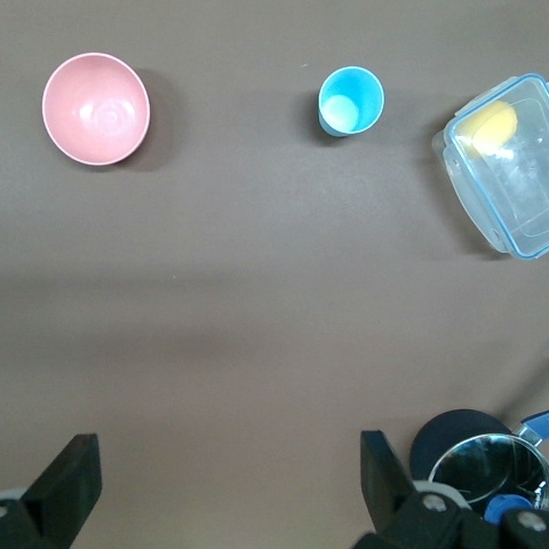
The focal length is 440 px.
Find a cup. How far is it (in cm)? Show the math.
Location: (351, 94)
Endpoints: (351, 66), (351, 134)
Size in the image = 134 - 66 = 68 px
Actual size ≈ 8.6 cm
Depth = focal length * actual size / size in the image = 440 * 8.6 / 68 = 55.6 cm
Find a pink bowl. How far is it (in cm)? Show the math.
Location: (94, 97)
Endpoints: (58, 146), (133, 72)
Size in the image = sqrt((133 - 58)^2 + (146 - 72)^2) = 105 px
Actual size ≈ 13.4 cm
Depth = focal length * actual size / size in the image = 440 * 13.4 / 105 = 56.2 cm
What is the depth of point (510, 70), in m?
0.579
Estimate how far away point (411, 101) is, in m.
0.587
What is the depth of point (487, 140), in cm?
54.2
